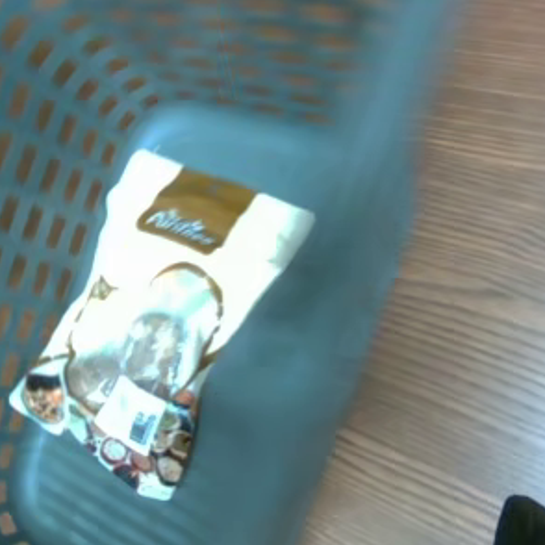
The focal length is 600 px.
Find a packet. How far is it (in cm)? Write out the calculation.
Location: (202, 238)
Edges: (86, 449), (225, 181)
Size in the image = sqrt((225 - 86)**2 + (449 - 181)**2) = 302 px
Real size ~ 22.0 cm
Distance from the camera = focal length * real size / size in the image = 600 * 22.0 / 302 = 43.7 cm
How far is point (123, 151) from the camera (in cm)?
47.4
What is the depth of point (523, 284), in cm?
38.1
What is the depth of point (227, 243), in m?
0.425
